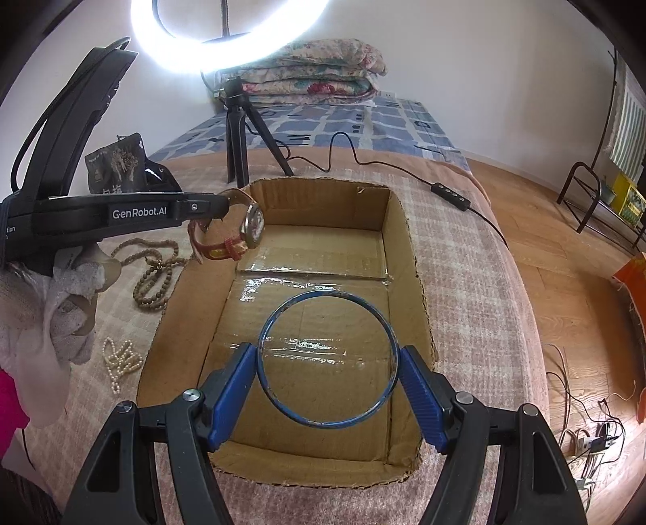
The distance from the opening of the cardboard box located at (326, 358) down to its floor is 5.7 centimeters.
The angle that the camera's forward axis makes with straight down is 44 deg.
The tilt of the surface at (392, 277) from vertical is 12 deg.
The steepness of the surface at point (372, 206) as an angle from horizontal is 87 deg.
